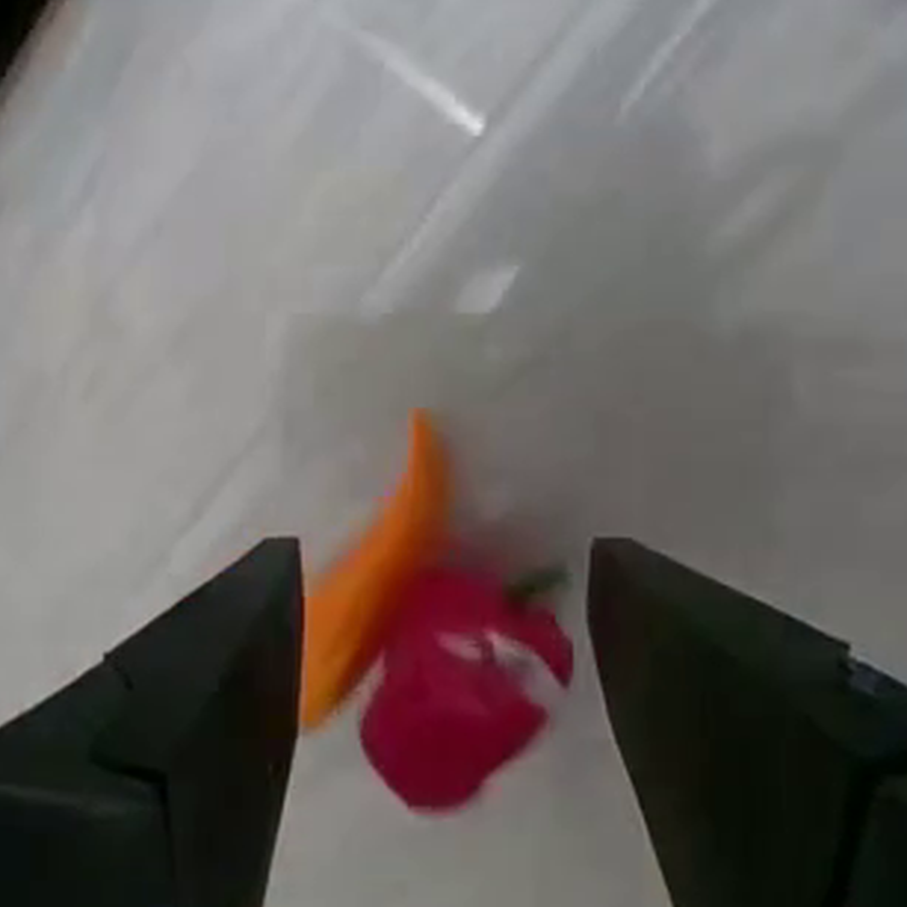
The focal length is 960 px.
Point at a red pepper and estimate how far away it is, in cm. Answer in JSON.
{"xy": [474, 657], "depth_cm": 12.8}
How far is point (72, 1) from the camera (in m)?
0.144
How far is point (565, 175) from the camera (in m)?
0.134
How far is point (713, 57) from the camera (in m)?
0.128
